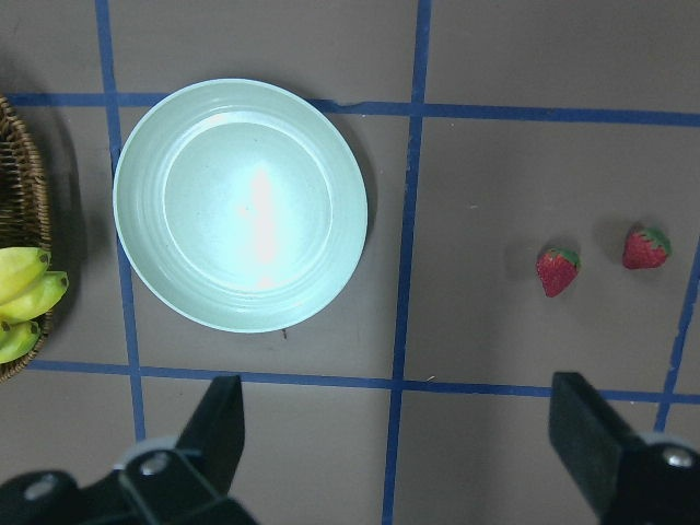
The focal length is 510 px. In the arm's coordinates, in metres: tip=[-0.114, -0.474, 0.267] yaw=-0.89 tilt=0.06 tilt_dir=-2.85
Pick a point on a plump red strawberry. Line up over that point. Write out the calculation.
Plump red strawberry: pixel (558, 265)
Where the gripper would land: (387, 223)
Offset right in the picture: about 0.132 m
Offset up in the picture: about -0.030 m
Picture right, in the arm's axes = (cos(yaw), sin(yaw)) = (cos(-0.89), sin(-0.89)) = (0.629, -0.777)
Picture up, in the arm's axes = (-sin(yaw), cos(yaw)) = (0.777, 0.629)
Move = offset right * picture right + offset up * picture up = 0.132 * (0.629, -0.777) + (-0.030) * (0.777, 0.629) = (0.060, -0.121) m
Goal = tip + move = (-0.114, -0.474) + (0.060, -0.121) = (-0.054, -0.595) m
Distance to move = sqrt(0.060^2 + (-0.121)^2) = 0.135 m
Lined up before the move (within 0.02 m)? 0.135 >= 0.02, so no
